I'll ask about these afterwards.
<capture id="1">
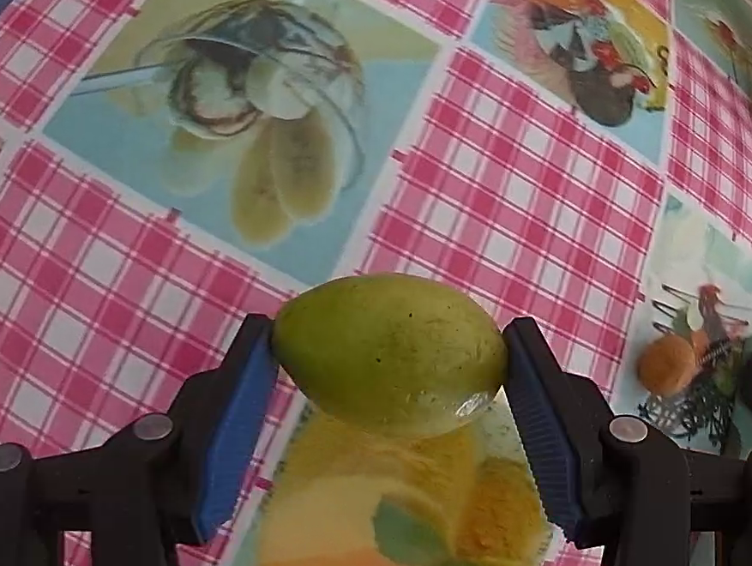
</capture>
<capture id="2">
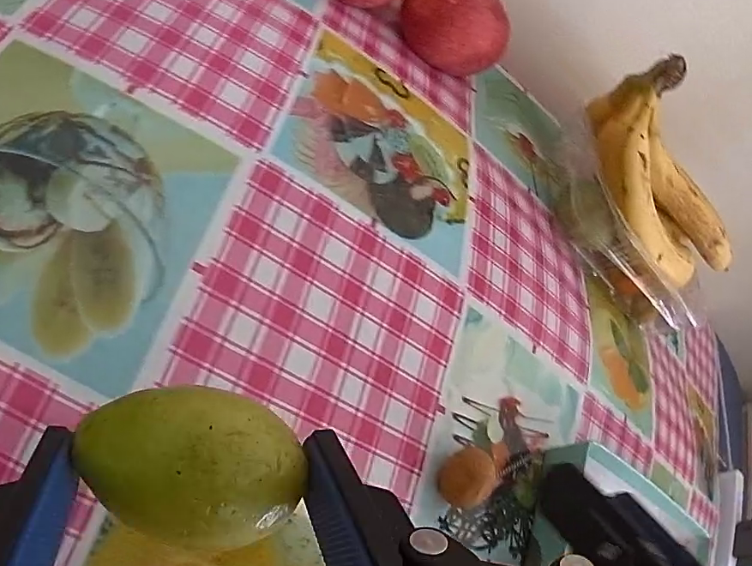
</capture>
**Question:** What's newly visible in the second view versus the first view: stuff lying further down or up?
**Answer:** Up.

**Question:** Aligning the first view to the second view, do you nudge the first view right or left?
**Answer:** Left.

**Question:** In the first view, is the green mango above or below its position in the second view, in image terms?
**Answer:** Above.

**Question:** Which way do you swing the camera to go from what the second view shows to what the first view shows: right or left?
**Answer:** Left.

